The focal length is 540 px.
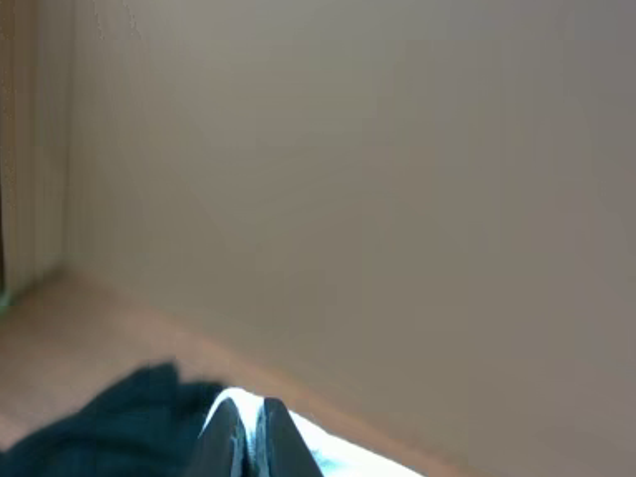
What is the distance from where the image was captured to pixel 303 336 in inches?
30.24

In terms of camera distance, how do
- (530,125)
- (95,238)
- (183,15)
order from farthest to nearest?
(95,238) > (183,15) > (530,125)

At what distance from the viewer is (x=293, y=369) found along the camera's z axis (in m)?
0.805

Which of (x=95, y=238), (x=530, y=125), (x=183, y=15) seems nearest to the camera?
(x=530, y=125)

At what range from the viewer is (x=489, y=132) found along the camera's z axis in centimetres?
55.5

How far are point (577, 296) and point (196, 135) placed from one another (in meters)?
0.474

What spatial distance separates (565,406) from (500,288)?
0.173 meters

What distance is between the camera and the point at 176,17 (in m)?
0.610

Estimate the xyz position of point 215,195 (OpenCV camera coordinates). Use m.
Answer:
(-0.138, -0.057, 0.706)

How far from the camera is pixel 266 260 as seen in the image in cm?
72.7

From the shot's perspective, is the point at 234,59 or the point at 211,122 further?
the point at 211,122

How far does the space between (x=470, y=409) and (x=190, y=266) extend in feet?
1.405

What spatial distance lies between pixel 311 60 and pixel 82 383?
0.508 metres

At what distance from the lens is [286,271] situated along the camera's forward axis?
72.4 centimetres

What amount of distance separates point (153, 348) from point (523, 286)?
0.509 m

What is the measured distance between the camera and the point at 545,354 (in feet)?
2.133

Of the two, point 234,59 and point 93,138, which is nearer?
point 234,59

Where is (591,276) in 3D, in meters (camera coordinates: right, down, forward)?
(0.280, 0.039, 0.589)

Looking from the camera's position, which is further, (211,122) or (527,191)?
(211,122)

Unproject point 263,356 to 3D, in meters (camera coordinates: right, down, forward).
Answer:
(-0.085, 0.178, 0.813)

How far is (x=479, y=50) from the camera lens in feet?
1.718

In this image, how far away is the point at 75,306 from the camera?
0.806 meters

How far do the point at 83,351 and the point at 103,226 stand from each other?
19.3 cm
